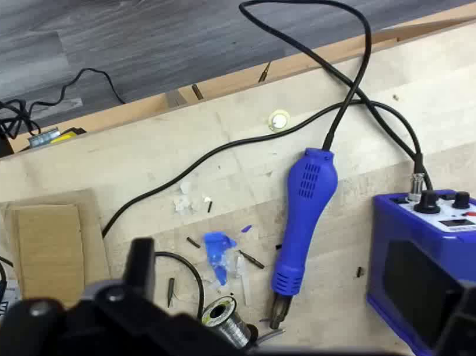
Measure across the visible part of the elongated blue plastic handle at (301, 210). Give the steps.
True size ~ 18.2 cm
Edges: (275, 291), (322, 150)
Size in pixels = sqrt((322 - 275)**2 + (291 - 150)**2) = 149 px
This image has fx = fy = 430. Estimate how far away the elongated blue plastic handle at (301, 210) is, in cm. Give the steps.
Depth = focal length * true size / size in pixels = 430 * 18.2 / 149 = 52.5 cm
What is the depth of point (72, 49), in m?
1.32
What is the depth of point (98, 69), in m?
1.34
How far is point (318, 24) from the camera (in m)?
1.35
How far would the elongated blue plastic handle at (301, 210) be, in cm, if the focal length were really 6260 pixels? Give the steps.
Depth = focal length * true size / size in pixels = 6260 * 18.2 / 149 = 764.6 cm
